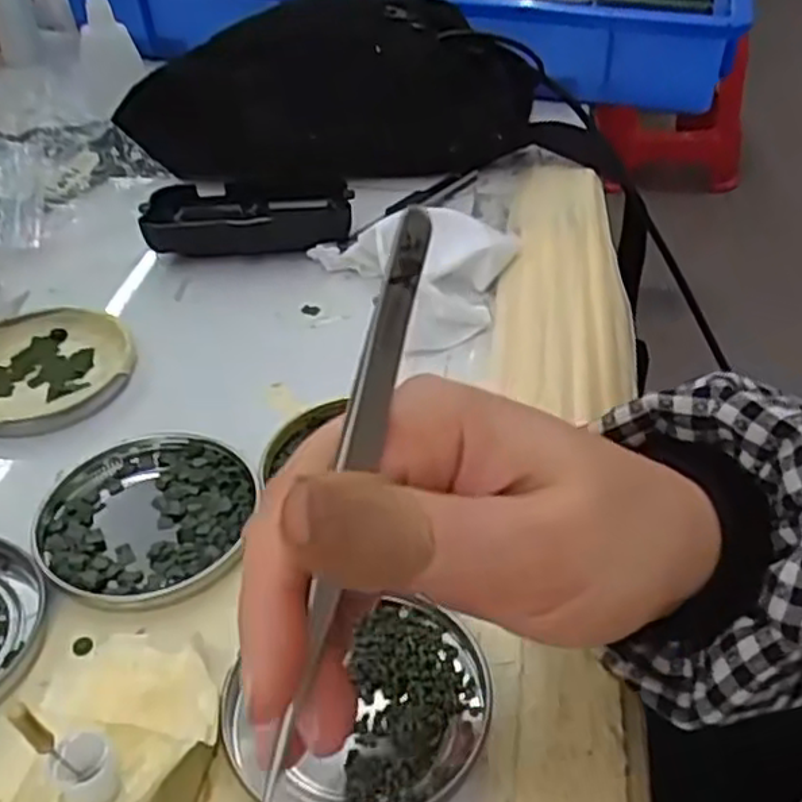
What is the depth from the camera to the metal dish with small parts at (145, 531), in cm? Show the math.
Opposite edges: (37, 518), (249, 518)
Real size parallel to the image plane ≈ 7.9 cm
Size in pixels = 249 - 37 = 212 px
Focal length ≈ 850 px
Distance from the camera = focal length × real size / size in pixels = 850 × 7.9 / 212 = 31.7 cm
